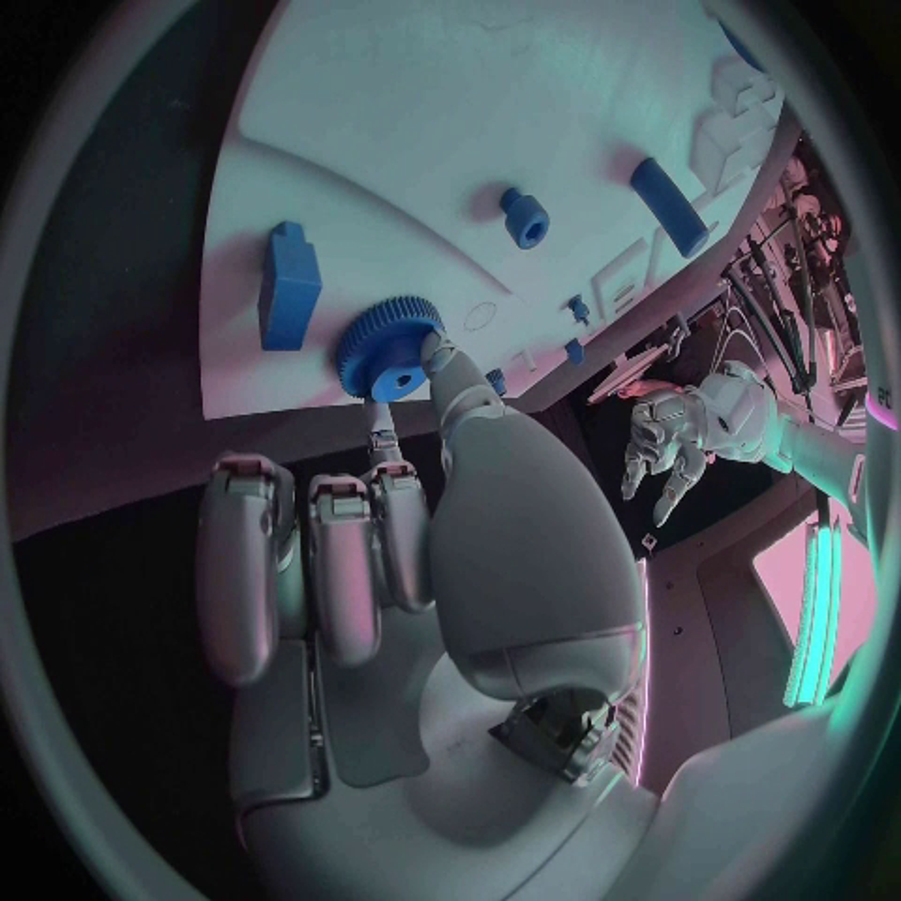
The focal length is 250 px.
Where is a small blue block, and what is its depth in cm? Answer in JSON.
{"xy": [291, 282], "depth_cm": 4.8}
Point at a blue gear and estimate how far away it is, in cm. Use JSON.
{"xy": [376, 357], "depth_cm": 11.2}
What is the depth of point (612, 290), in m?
0.177
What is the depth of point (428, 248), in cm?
8.8
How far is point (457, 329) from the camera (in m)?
0.152
